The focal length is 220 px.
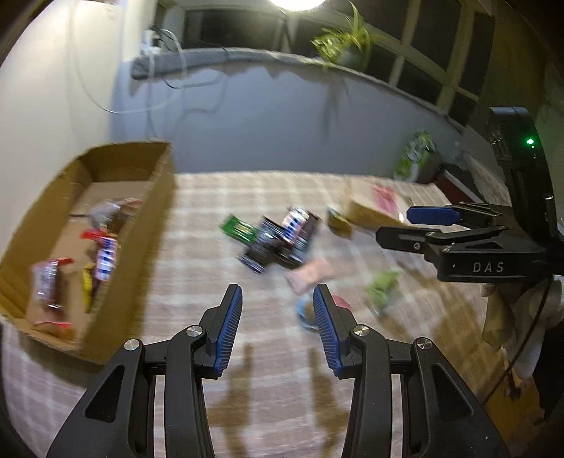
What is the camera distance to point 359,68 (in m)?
0.56

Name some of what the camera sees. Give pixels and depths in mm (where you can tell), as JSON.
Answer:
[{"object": "pink packet", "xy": [310, 278], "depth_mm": 209}, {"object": "green packet", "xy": [238, 229], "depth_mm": 234}, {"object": "plant", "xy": [342, 46]}, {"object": "cardboard box", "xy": [160, 197], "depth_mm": 211}]

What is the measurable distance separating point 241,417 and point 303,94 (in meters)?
0.77

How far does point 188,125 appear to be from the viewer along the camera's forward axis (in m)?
0.60

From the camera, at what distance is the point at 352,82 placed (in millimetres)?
590

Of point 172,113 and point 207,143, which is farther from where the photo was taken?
point 207,143

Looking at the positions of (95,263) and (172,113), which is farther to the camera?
(172,113)

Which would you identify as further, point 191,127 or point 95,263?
point 191,127

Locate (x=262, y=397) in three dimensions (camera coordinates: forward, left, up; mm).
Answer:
(127, 11, -121)

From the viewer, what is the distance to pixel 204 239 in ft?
0.73

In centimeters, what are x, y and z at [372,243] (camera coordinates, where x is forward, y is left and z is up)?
(26.3, -12.3, -1.3)

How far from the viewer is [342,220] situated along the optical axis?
250mm

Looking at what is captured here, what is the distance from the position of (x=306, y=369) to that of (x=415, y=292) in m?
0.16

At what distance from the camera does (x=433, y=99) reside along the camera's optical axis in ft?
4.49

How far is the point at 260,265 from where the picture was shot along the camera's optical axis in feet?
0.69

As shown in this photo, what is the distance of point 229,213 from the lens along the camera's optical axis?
0.842 feet

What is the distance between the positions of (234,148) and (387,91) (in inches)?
24.78

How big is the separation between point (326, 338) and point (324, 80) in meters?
0.75
